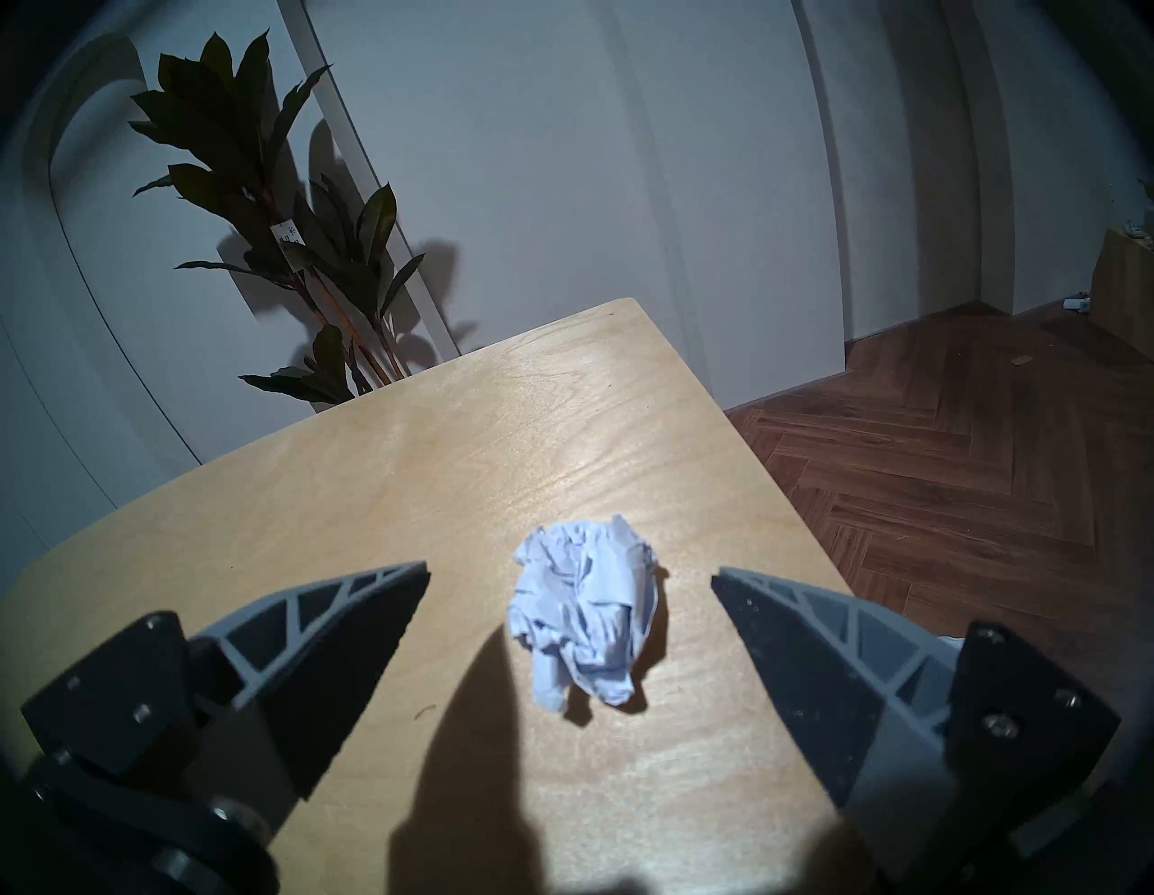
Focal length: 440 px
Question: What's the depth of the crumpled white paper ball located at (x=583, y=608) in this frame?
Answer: 10.9 cm

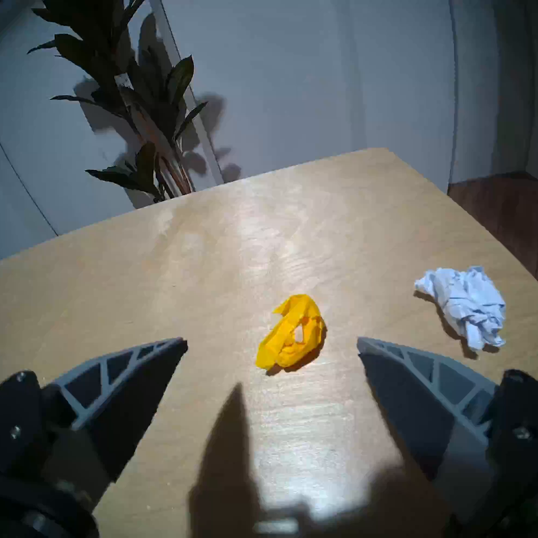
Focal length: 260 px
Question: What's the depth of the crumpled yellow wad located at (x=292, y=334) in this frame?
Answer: 14.9 cm

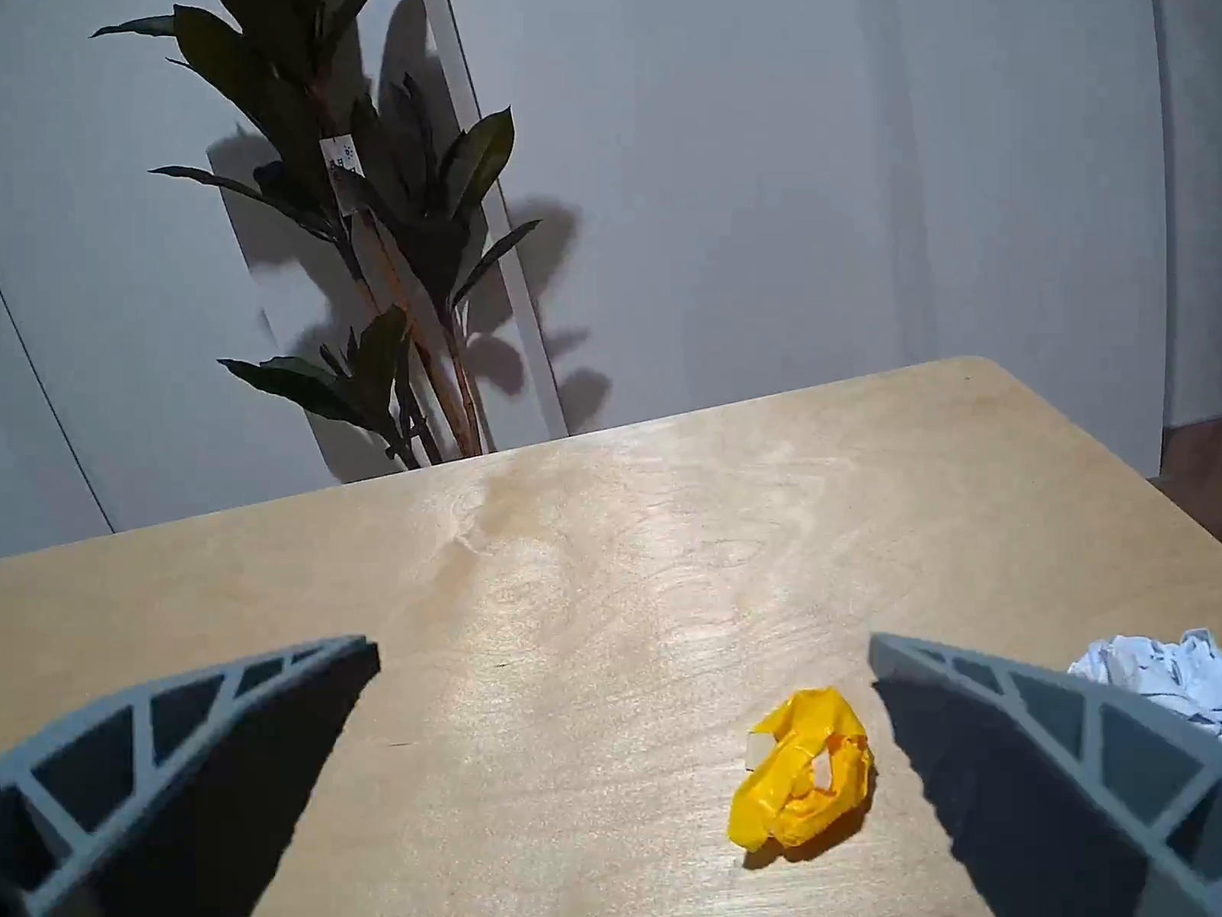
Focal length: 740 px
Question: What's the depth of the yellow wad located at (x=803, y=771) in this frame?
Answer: 19.0 cm

